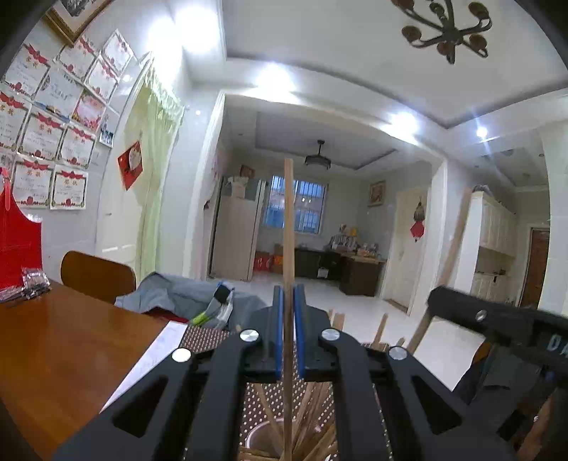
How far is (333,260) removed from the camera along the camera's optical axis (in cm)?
394.9

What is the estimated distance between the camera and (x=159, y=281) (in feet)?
2.021

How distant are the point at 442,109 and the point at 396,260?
87.88 inches

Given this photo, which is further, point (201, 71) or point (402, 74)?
point (201, 71)

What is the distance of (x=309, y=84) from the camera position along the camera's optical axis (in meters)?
1.787

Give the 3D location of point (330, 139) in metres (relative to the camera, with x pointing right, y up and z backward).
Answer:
(0.679, 1.493, -3.065)

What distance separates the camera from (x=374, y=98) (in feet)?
5.711

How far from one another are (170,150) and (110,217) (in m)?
1.024

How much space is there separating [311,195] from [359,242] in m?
1.306

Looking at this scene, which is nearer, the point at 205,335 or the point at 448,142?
the point at 205,335

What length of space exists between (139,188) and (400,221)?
3.350 m

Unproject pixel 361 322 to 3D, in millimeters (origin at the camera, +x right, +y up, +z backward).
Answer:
(832, -938, -2177)

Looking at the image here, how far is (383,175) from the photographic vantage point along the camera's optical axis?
11.627ft

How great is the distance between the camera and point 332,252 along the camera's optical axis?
3.877 m

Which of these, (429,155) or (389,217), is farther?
(389,217)

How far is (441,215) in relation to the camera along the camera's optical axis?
6.922ft

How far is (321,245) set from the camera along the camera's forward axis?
13.732ft
